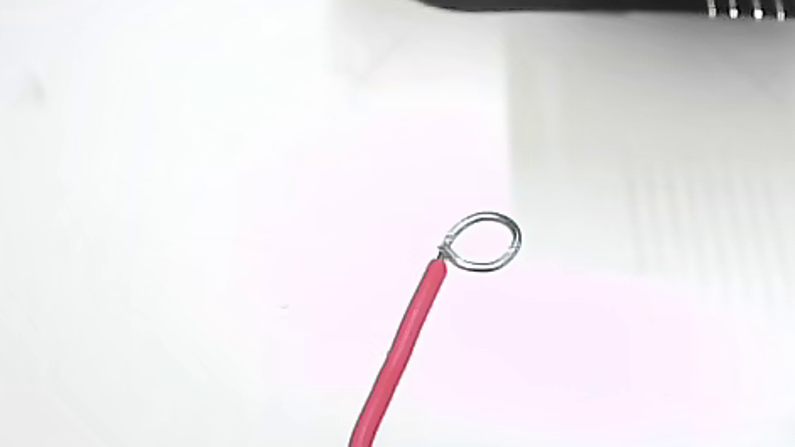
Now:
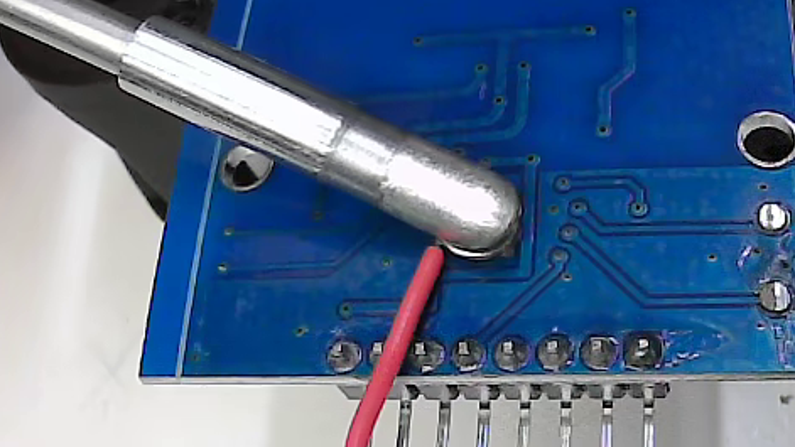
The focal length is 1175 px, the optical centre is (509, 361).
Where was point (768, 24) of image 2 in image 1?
out of view
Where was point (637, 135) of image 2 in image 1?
out of view
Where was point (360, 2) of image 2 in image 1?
out of view
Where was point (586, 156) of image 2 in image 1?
out of view
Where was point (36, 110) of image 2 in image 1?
out of view
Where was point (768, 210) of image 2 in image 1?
out of view
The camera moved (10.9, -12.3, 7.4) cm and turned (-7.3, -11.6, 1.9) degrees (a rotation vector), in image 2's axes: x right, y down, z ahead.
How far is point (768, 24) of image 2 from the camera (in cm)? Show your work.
In image 1: out of view, so can't triangulate
Estimated depth ≈ 15.1 cm
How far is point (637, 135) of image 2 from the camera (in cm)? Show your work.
In image 1: out of view, so can't triangulate
Estimated depth ≈ 14.9 cm
